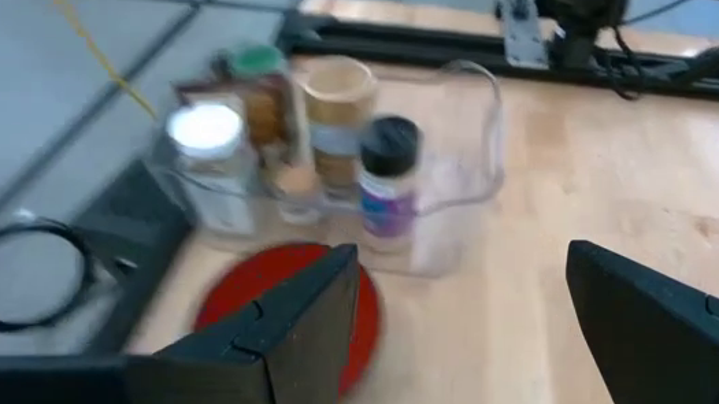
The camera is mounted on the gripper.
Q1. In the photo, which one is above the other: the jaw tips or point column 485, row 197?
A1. Point column 485, row 197

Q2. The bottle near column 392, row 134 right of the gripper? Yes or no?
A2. No

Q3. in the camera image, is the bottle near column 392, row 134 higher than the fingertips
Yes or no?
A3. Yes

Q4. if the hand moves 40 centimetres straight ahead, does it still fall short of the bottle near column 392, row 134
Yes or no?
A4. No

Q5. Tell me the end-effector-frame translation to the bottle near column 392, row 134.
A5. Left by 2.9 centimetres, down by 2.2 centimetres and forward by 20.5 centimetres

